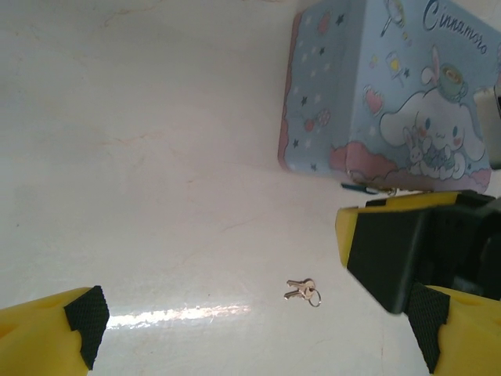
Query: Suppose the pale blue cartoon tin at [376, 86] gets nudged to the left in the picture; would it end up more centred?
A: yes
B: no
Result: A
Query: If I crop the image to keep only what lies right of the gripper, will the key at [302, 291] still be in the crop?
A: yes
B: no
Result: A
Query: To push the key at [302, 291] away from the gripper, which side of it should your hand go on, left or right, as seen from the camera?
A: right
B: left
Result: B
